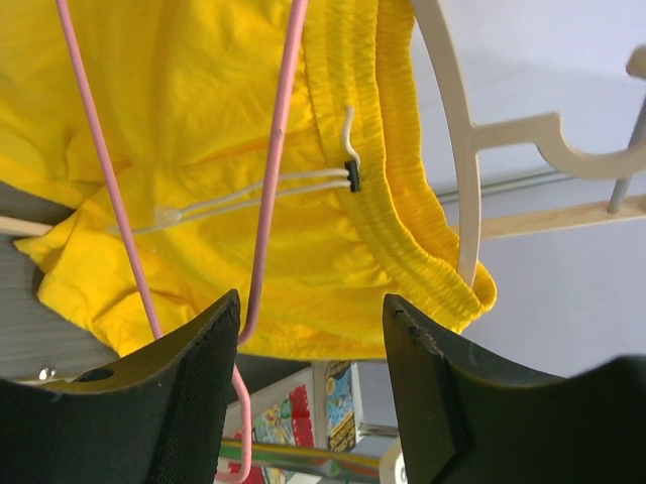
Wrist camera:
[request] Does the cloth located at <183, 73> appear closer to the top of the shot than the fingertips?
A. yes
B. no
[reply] A
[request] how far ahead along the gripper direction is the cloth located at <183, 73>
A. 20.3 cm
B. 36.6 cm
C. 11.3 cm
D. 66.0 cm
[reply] A
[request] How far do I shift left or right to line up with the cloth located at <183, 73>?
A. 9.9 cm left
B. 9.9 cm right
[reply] A
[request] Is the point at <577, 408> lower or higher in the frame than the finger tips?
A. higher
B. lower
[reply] B
